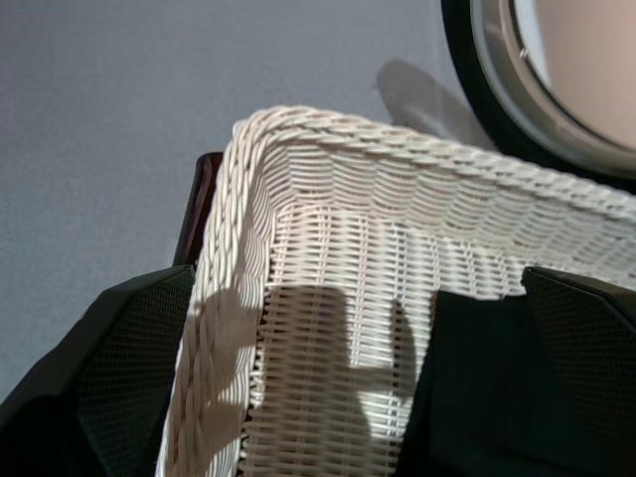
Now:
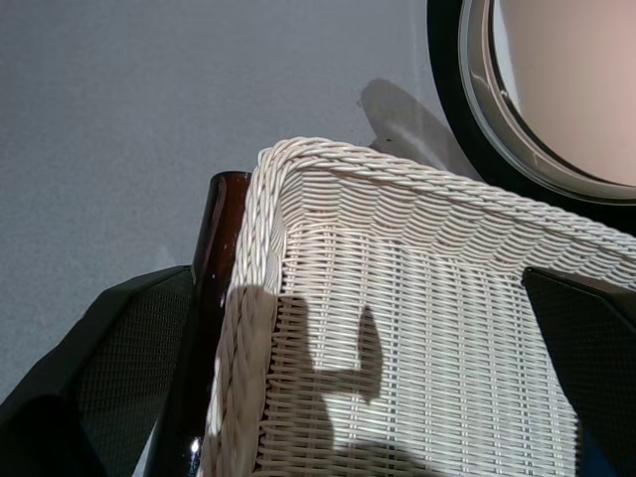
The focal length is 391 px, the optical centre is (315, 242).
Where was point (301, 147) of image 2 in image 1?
[282, 117]
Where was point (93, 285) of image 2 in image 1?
[105, 279]
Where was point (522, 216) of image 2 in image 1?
[542, 191]
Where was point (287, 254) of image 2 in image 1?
[276, 240]
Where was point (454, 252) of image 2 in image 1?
[466, 236]
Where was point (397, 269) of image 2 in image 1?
[401, 255]
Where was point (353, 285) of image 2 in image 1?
[349, 273]
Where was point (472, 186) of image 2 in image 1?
[482, 158]
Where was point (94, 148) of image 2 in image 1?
[106, 142]
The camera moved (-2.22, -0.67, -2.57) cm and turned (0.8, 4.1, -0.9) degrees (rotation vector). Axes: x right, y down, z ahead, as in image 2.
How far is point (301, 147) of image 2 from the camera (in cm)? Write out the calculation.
Same point in image 1: (282, 117)
Lens distortion: small
Without the rotation = (282, 117) rotated by (-0.8, -4.1, 0.9) degrees = (256, 121)
Disparity in x = 256 − 301 = -45 px
Pixels from centre = 256 − 315 = -59 px
Depth = (focal length × move right − pixels from centre × move ahead) / disparity = (391 × (-2.22) − (-59) × (-2.57)) / (-45) = (-868.02 − 151.63) / (-45) = -1019.65 / (-45) = 22.7 cm
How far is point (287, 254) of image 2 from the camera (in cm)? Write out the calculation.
Same point in image 1: (276, 240)
Lens distortion: small
Without the rotation = (276, 240) rotated by (-0.8, -4.1, 0.9) degrees = (247, 245)
Disparity in x = 247 − 287 = -40 px
Pixels from centre = 247 − 315 = -68 px
Depth = (focal length × move right − pixels from centre × move ahead) / disparity = (391 × (-2.22) − (-68) × (-2.57)) / (-40) = (-868.02 − 174.76) / (-40) = -1042.78 / (-40) = 26.1 cm
